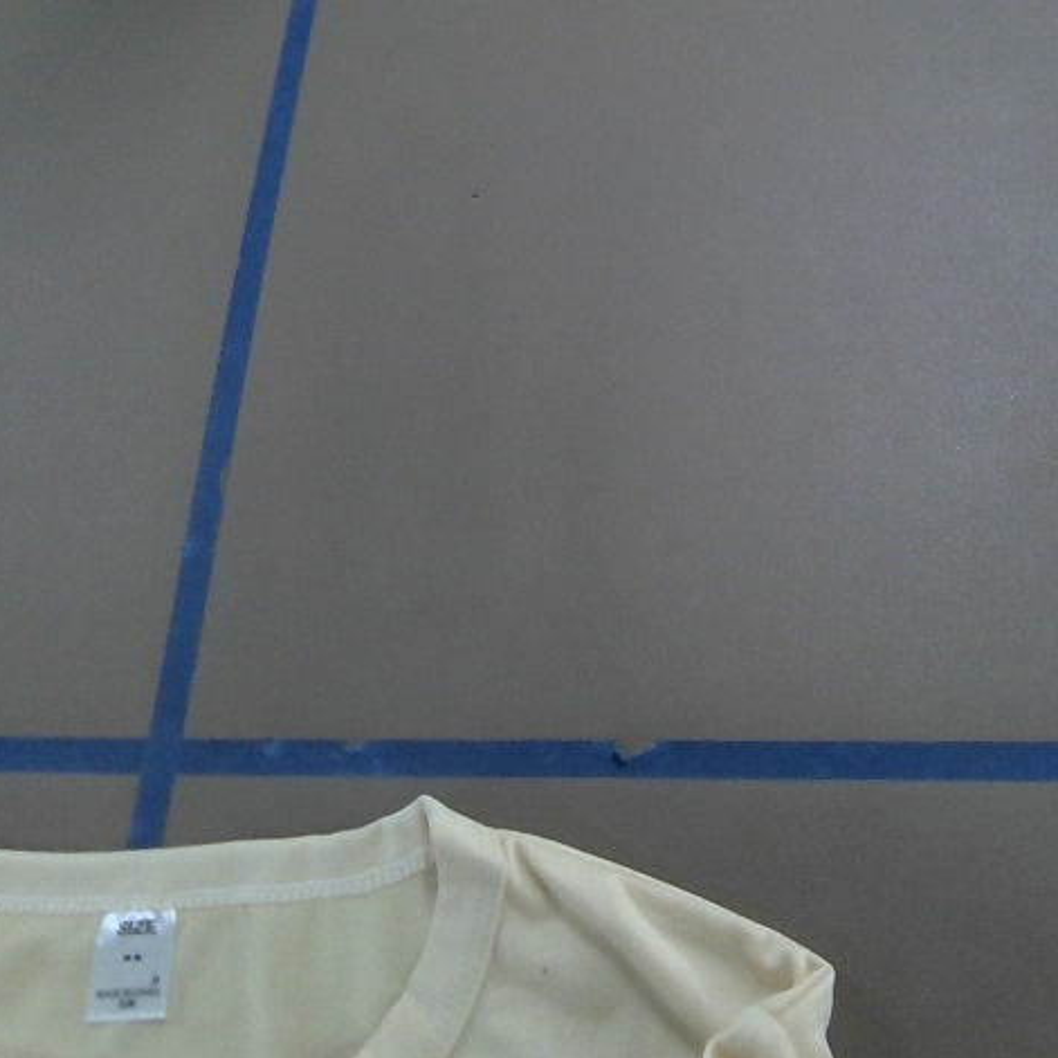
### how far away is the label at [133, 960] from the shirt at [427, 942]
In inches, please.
~3.0 in

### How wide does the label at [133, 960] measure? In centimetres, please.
~2.0 cm

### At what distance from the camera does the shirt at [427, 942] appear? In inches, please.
~10.1 in

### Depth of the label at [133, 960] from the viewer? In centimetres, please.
~26.2 cm

